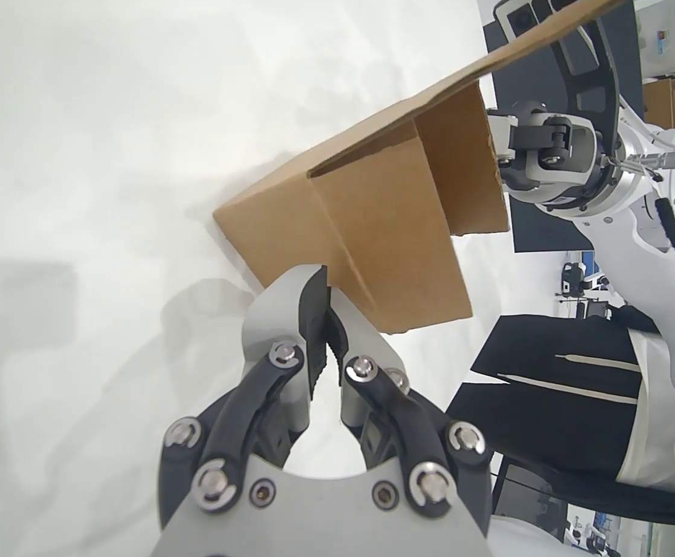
Query: Who's closer to the camera, the spot at (171,356) or the spot at (336,530)?
Result: The spot at (336,530) is closest.
Query: Let me check the distance from the spot at (336,530) to the spot at (151,146).
Result: Somewhere around 6.5 inches.
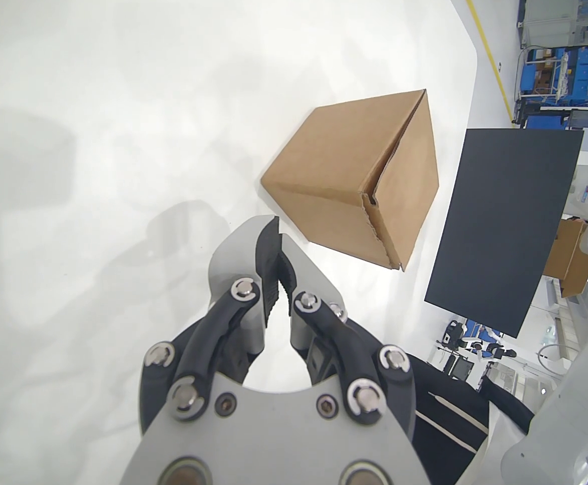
Query: Who's closer to the camera, the spot at (398,370) or the spot at (95,202)?
Result: The spot at (398,370) is closest.
Query: Let me check the distance from the spot at (95,202) to the spot at (194,124).
Result: Somewhere around 2.6 inches.
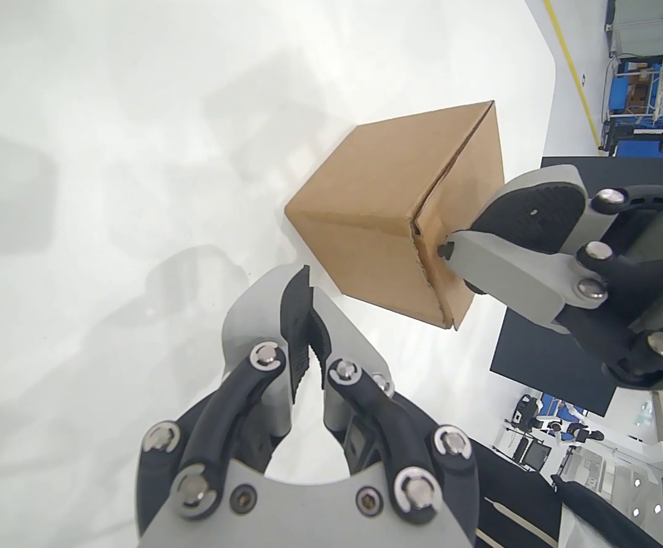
Query: Who's closer to the camera, the spot at (212,68) or the spot at (269,290)?
Result: The spot at (269,290) is closest.
Query: Let me check the distance from the spot at (269,290) to the spot at (311,459).
Result: Somewhere around 8.3 inches.
